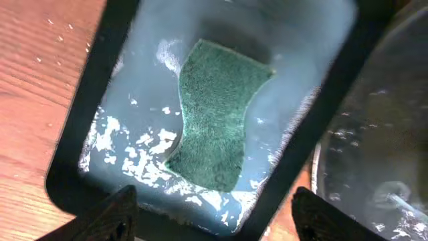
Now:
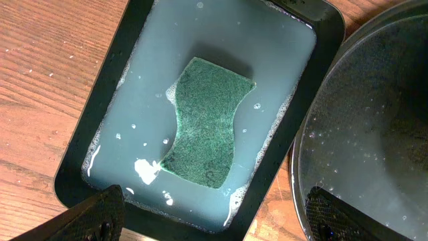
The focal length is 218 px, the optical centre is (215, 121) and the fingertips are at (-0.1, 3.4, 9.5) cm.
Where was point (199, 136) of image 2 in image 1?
[207, 136]
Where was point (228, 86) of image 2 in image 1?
[241, 75]
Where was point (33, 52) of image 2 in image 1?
[17, 34]
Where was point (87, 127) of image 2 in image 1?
[80, 121]
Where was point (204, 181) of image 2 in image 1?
[214, 186]
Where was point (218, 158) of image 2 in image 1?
[228, 158]
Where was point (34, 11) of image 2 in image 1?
out of view
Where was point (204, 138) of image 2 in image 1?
[213, 138]
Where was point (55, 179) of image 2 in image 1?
[47, 177]
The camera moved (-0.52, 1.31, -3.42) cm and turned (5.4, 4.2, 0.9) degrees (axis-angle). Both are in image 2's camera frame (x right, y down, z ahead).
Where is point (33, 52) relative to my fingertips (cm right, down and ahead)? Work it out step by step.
Match in image 1: (17, 34)
Lens distortion: small
Corrected for the turn = (17, 34) rotated by (-5.4, -4.2, -0.9) degrees = (-8, 55)
Parallax in x = -8 - 33 = -41 px
Pixels from centre = -8 - 215 = -223 px
Depth = (focal length × move right - pixels from centre × move ahead) / parallax = (218 × (-0.52) - (-223) × (-3.42)) / (-41) = (-113.36 - 762.66) / (-41) = -876.02 / (-41) = 21.4 cm
Right of the camera ≈ -18.1 cm
Down from the camera ≈ -6.8 cm
Offset = (right, down, depth) - fingertips = (-18.1, -6.8, 21.4) - (-0.1, 3.4, 9.5) = (-18.0, -10.2, 11.9) cm
Would closing now pinch that exact spot? no
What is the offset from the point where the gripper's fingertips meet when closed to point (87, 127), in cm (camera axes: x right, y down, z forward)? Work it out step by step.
Match in image 1: (80, 121)
Lens distortion: small
Corrected for the turn = (80, 121) rotated by (-5.4, -4.2, -0.9) degrees = (56, 145)
Parallax in x = 56 - 87 = -31 px
Pixels from centre = 56 - 215 = -159 px
Depth = (focal length × move right - pixels from centre × move ahead) / parallax = (218 × (-0.52) - (-159) × (-3.42)) / (-31) = (-113.36 - 543.78) / (-31) = -657.14 / (-31) = 21.2 cm
Right of the camera = (x - centre x) × depth / focal length = (87 - 215) × 21.2 / 218 = -12.4 cm
Down from the camera = (y - centre y) × depth / focal length = (127 - 121) × 21.2 / 218 = 0.6 cm
Offset = (right, down, depth) - fingertips = (-12.4, 0.6, 21.2) - (-0.1, 3.4, 9.5) = (-12.3, -2.8, 11.7) cm
Would closing now pinch that exact spot? no
